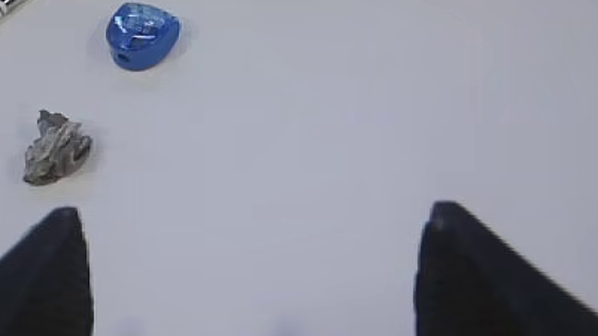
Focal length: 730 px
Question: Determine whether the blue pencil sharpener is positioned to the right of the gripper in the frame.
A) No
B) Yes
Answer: A) No

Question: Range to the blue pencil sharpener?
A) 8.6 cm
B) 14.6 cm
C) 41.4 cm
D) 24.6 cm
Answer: C) 41.4 cm

